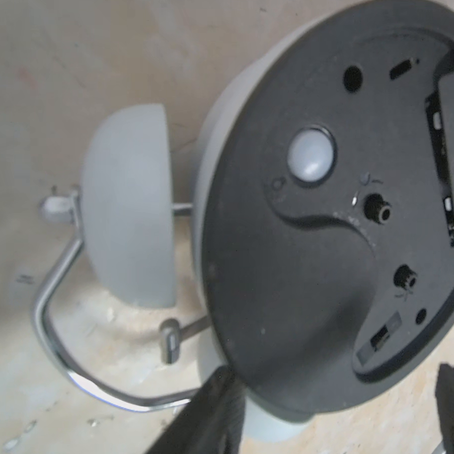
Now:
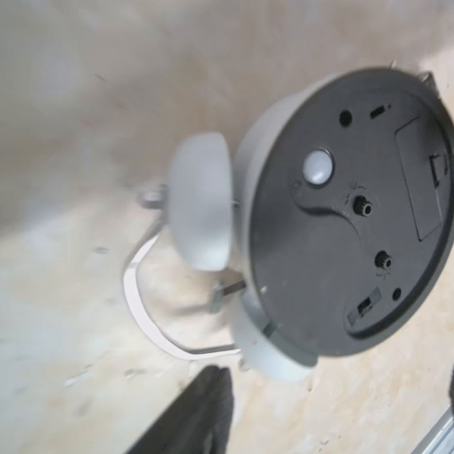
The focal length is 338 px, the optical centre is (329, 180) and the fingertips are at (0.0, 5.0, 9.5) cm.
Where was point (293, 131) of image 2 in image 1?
[268, 101]
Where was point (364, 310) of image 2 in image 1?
[378, 342]
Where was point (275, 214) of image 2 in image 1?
[241, 234]
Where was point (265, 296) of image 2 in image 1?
[233, 353]
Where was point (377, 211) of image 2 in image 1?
[399, 214]
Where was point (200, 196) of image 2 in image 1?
[122, 205]
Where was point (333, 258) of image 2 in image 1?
[336, 286]
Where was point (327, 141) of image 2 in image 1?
[325, 115]
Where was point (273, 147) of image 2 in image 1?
[239, 129]
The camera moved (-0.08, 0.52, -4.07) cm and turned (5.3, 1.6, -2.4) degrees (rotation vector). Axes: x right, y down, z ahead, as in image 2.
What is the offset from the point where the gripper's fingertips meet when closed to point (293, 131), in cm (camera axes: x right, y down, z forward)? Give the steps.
Match in image 1: (268, 101)
Lens distortion: small
Corrected for the turn = (268, 101) rotated by (-5.3, -1.6, 2.4) degrees = (262, 130)
Disparity in x = 262 - 293 = -31 px
Pixels from centre = 262 - 329 = -67 px
Depth = (focal length * move right - pixels from centre * move ahead) / disparity = (338 * (-0.08) - (-67) * (-4.07)) / (-31) = (-27.04 - 272.69) / (-31) = -299.73 / (-31) = 9.7 cm
Right of the camera = (x - centre x) * depth / focal length = (293 - 329) * 9.7 / 338 = -1.0 cm
Down from the camera = (y - centre y) * depth / focal length = (131 - 180) * 9.7 / 338 = -1.4 cm
From the fingertips = (right, down, depth) - fingertips = (-1.0, -1.4, 9.7) - (0.0, 5.0, 9.5) = (-1.0, -6.4, 0.2) cm
Between the fingers? no
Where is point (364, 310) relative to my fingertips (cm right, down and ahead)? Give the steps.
Match in image 1: (378, 342)
Lens distortion: small
Corrected for the turn = (378, 342) rotated by (-5.3, -1.6, 2.4) degrees = (363, 384)
Disparity in y = 384 - 310 = 74 px
Pixels from centre = 384 - 180 = 204 px
Depth = (focal length * move down - pixels from centre * move ahead) / disparity = (338 * 0.52 - 204 * (-4.07)) / 74 = (175.76 - (-830.28)) / 74 = 1006.04 / 74 = 13.6 cm
Right of the camera ~ 1.4 cm
Down from the camera ~ 4.9 cm
From the fingertips = (right, down, depth) - fingertips = (1.4, 4.9, 13.6) - (0.0, 5.0, 9.5) = (1.4, -0.1, 4.1) cm
Between the fingers? no
